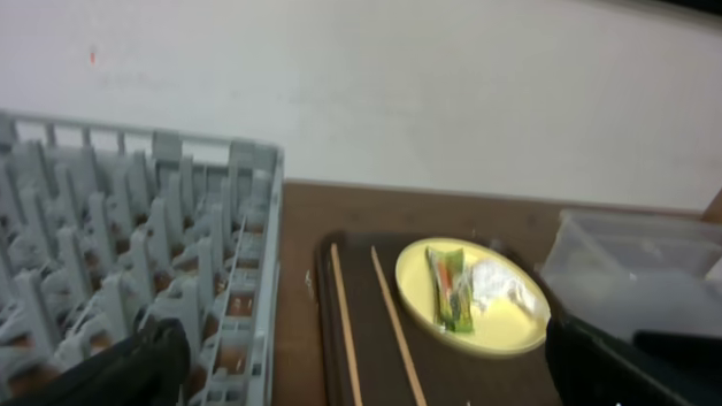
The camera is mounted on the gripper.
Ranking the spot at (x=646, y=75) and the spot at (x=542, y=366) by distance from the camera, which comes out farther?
spot at (x=646, y=75)

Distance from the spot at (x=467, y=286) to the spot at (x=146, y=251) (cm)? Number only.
33.8

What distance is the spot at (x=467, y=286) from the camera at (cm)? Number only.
44.1

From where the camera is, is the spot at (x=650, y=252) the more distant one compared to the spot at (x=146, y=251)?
Yes

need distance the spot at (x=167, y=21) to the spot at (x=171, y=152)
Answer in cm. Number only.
17.4

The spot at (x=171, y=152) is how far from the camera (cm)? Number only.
47.8

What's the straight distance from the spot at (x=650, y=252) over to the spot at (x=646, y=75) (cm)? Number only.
33.2

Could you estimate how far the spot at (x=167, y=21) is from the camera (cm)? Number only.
48.7

